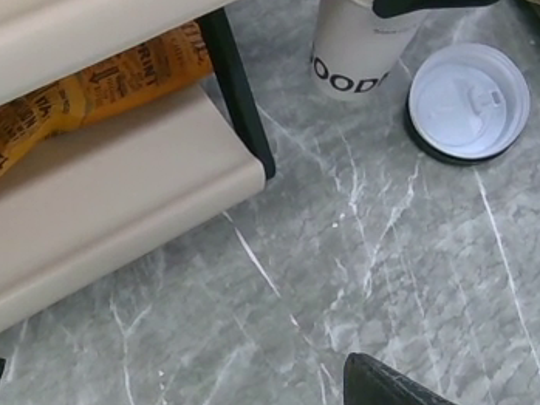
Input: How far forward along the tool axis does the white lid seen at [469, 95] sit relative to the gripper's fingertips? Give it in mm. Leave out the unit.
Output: 351
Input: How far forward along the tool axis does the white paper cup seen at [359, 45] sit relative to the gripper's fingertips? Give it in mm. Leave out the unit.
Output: 338
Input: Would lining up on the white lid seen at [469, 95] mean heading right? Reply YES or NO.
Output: YES
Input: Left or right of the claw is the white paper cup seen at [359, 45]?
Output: right
